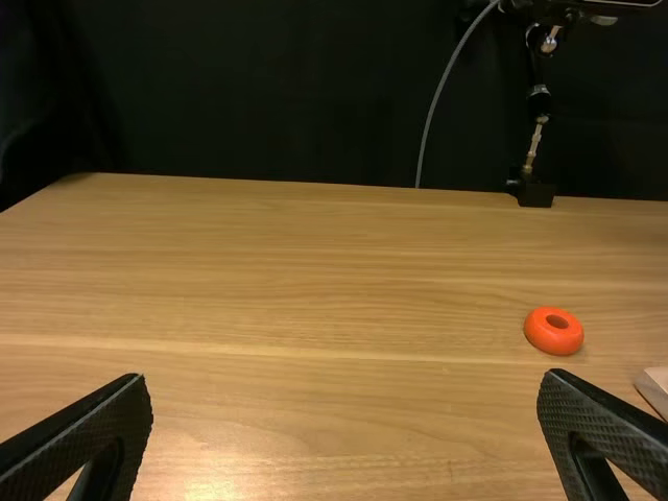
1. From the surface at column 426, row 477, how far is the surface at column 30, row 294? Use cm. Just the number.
35.3
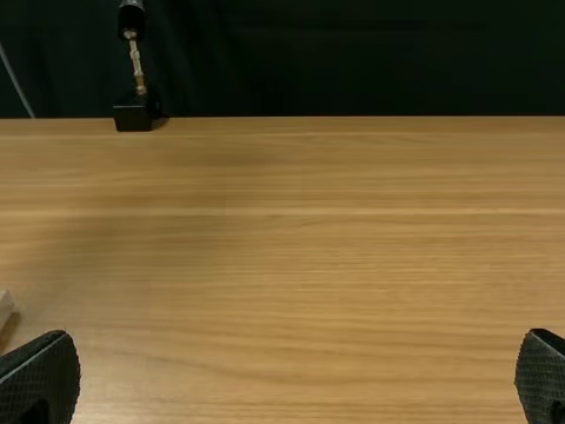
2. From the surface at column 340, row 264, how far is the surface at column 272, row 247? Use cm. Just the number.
5.8
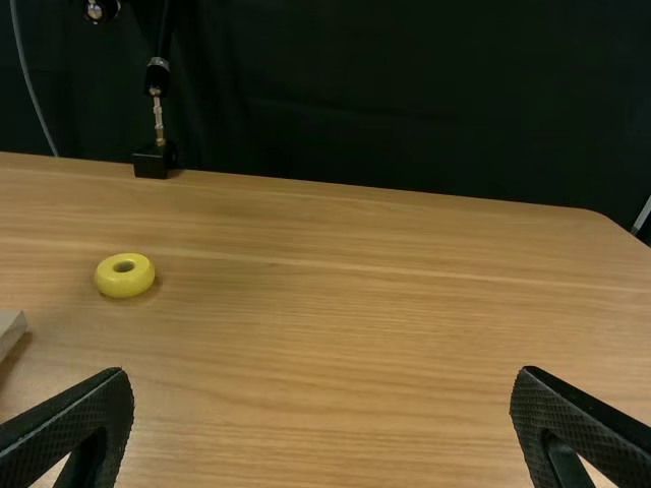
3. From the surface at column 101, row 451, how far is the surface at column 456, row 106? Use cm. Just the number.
69.6
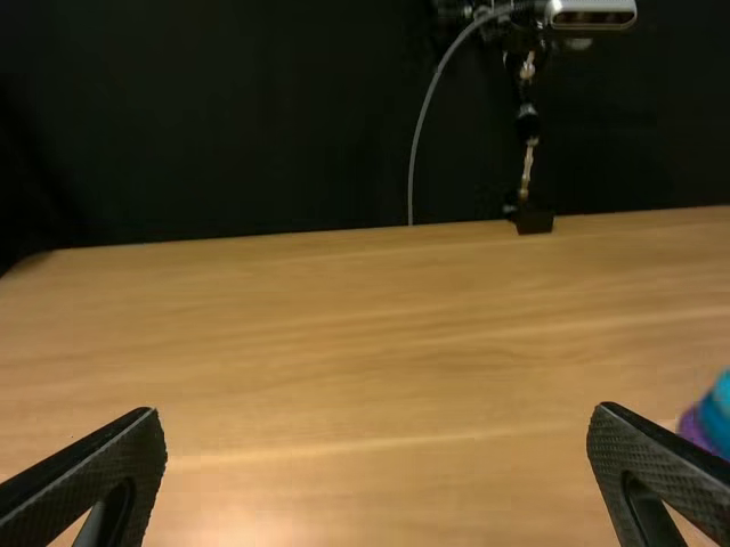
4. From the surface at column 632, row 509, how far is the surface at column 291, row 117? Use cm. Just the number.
64.5
